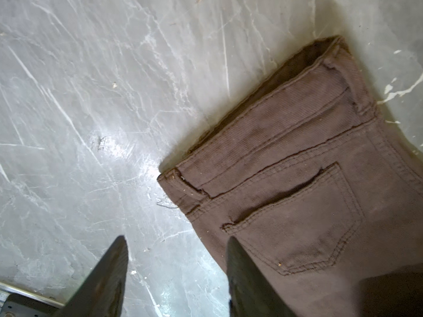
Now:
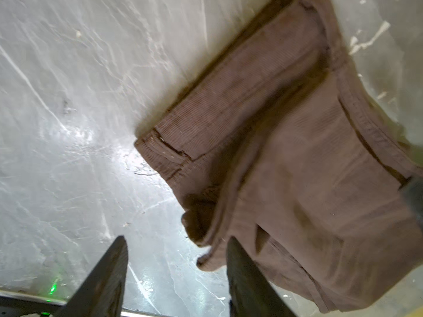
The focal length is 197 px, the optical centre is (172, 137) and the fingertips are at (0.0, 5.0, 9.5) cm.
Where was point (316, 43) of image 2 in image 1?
[340, 99]
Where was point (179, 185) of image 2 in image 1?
[198, 220]
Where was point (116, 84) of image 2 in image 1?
[144, 126]
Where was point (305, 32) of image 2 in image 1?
[328, 89]
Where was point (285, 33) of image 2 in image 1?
[306, 91]
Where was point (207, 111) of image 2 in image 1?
[226, 155]
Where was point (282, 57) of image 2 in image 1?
[303, 111]
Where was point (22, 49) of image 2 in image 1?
[69, 97]
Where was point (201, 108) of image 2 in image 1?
[220, 153]
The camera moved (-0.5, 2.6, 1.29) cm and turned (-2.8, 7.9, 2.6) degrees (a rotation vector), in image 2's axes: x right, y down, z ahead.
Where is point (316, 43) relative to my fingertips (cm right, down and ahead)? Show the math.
Same point in image 1: (340, 99)
Lens distortion: small, but non-square pixels can throw off triangulation
Depth by eye ≈ 16.3 cm
Right of the camera ≈ 11.9 cm
Down from the camera ≈ -7.3 cm
Offset = (right, down, depth) - fingertips = (11.9, -7.3, 16.3) - (0.0, 5.0, 9.5) = (11.9, -12.3, 6.8) cm
Between the fingers? no
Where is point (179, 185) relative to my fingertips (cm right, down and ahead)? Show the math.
Same point in image 1: (198, 220)
Lens distortion: small, but non-square pixels can throw off triangulation
Depth by eye ≈ 21.0 cm
Right of the camera ≈ 0.7 cm
Down from the camera ≈ 4.8 cm
Offset = (right, down, depth) - fingertips = (0.7, 4.8, 21.0) - (0.0, 5.0, 9.5) = (0.7, -0.2, 11.5) cm
Between the fingers? no
